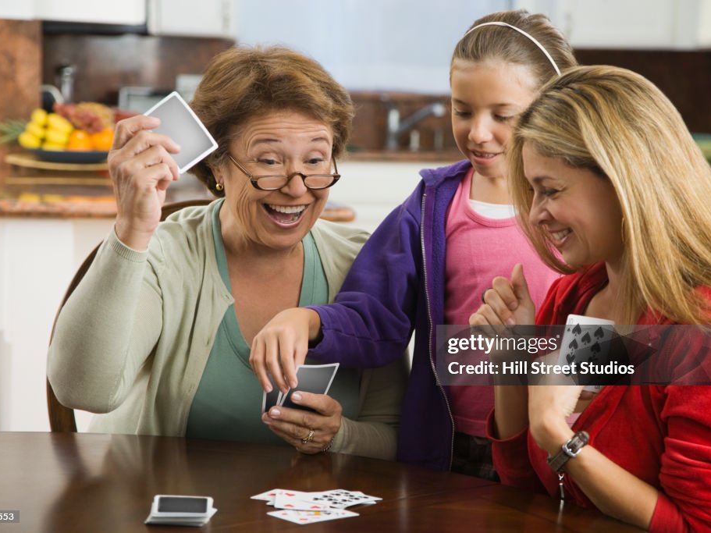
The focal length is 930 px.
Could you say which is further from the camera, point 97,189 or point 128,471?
point 97,189

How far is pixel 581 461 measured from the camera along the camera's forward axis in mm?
1308

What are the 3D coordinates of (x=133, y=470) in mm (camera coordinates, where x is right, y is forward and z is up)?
(-343, 1443, -316)

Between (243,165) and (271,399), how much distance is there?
478 millimetres

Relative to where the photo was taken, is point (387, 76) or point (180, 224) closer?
point (180, 224)

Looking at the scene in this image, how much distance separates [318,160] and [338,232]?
309 mm

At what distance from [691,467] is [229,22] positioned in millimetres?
4393

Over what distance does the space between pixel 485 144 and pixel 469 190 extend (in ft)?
0.65

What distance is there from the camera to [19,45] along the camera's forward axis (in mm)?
4423

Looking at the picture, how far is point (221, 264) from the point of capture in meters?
1.90

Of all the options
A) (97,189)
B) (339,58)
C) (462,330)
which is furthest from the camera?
(339,58)

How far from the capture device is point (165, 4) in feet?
16.6

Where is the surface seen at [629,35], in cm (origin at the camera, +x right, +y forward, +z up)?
(160, 546, 135)

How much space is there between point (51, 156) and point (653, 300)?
9.70 ft

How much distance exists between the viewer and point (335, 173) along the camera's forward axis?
191 centimetres

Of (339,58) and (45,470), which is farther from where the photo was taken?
(339,58)

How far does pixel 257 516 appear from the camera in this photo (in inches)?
49.3

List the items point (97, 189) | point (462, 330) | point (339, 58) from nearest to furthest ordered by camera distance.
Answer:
1. point (462, 330)
2. point (97, 189)
3. point (339, 58)

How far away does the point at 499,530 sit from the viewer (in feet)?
4.03

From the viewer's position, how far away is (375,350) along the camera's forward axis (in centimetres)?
178

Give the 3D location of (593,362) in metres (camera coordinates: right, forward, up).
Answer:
(0.36, 1.42, -0.15)

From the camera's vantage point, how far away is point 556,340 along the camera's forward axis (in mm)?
1554

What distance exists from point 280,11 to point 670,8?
2.31 meters
